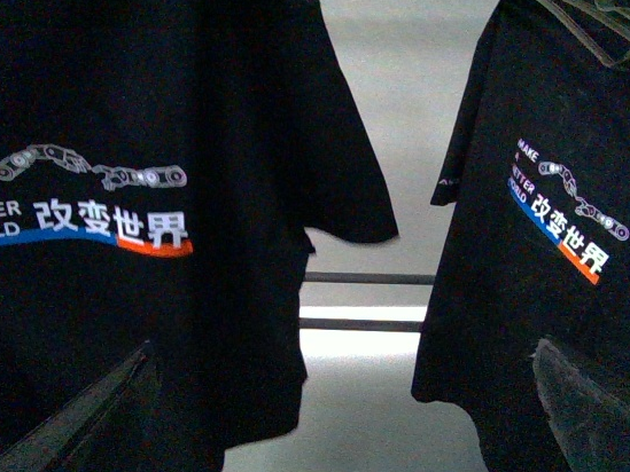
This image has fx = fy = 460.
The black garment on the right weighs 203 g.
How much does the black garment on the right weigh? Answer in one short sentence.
The black garment on the right weighs 203 g.
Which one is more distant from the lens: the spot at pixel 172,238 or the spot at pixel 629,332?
the spot at pixel 629,332
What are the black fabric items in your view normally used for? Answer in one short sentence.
They are garments, normally used for wearing on the body.
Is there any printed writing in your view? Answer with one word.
Yes
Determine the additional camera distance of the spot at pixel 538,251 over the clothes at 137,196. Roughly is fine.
12 inches
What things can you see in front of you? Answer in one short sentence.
I can see two black printed garments, a pale surface with dark bars across it, and dark gripper parts at the lower edges.
